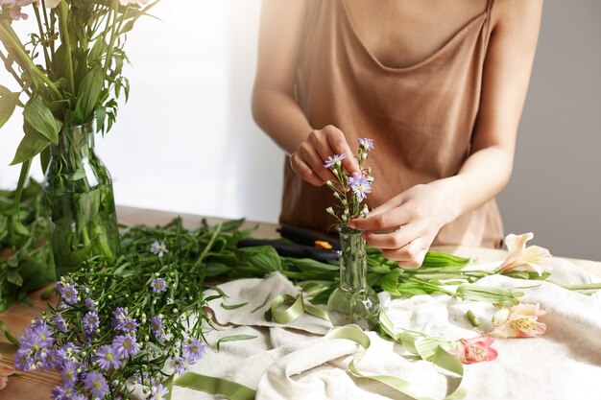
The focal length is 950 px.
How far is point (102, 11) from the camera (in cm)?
124.6
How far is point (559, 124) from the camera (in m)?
1.639
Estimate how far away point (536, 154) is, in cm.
168.9
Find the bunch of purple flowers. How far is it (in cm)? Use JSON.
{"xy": [350, 185], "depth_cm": 118.1}
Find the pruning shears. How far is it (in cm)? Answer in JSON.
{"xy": [299, 245], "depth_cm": 146.6}
